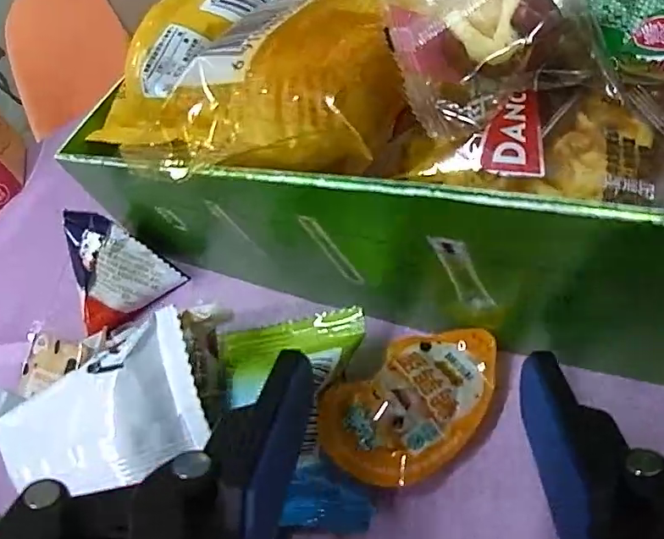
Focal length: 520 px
**Question:** Is the green box near (522, 294) nearer the camera than the orange jelly packet near (407, 420) is? Reply YES or NO.
**Answer:** YES

**Question:** is the surface at (450, 376) behind the surface at (649, 237) depth-wise
Reply YES or NO.
**Answer:** YES

**Question:** Compare the surface at (294, 379) with the surface at (332, 371): which one is closer to the camera?
**Answer:** The surface at (294, 379) is the nearer one.

**Question:** how far away is the surface at (300, 506) from the camera in this shot
In inches, please.
**Answer:** Around 4.8 inches.

**Question:** What distance is the surface at (535, 8) from the camera at? In inches, please.
**Answer:** The depth is 4.7 inches.

